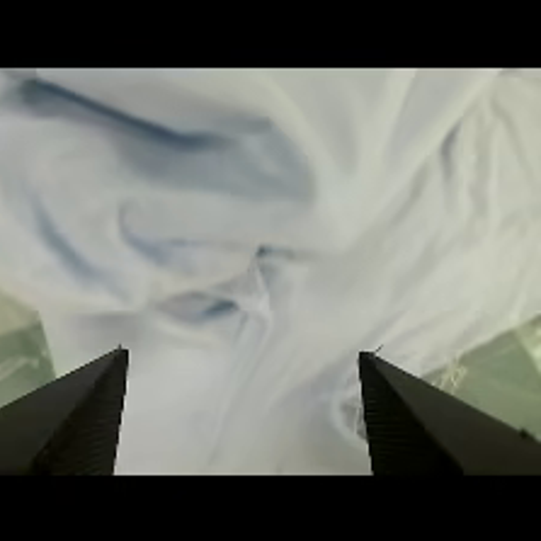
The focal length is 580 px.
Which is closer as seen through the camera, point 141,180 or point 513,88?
point 141,180

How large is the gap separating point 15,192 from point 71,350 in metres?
0.075

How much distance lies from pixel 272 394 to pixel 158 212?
126 millimetres

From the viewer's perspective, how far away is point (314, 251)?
30.2 cm

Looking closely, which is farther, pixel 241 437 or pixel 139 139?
pixel 241 437

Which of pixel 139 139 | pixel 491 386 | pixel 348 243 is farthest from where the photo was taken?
pixel 491 386

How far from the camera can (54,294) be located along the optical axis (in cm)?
24.9

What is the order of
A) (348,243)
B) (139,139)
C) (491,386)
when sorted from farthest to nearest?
1. (491,386)
2. (348,243)
3. (139,139)

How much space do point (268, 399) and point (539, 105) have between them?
0.736 feet

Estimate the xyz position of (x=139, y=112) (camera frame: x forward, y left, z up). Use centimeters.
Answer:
(24.0, 5.4, 6.5)

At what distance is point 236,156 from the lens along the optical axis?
26.5 centimetres

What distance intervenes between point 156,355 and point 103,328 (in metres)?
0.031

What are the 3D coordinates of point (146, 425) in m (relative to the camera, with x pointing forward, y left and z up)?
(0.293, 0.063, -0.079)

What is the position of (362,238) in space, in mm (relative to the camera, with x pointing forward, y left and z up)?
(313, -49, 17)

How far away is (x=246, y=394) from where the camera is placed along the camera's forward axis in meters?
0.314

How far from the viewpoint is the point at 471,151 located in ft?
1.067

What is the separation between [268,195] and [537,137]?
17.3 cm

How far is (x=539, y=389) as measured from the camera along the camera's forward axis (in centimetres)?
43.5

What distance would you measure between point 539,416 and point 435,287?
0.567 ft

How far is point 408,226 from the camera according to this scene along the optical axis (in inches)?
12.77

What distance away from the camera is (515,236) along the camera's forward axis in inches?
14.40

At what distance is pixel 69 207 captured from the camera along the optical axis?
0.786ft
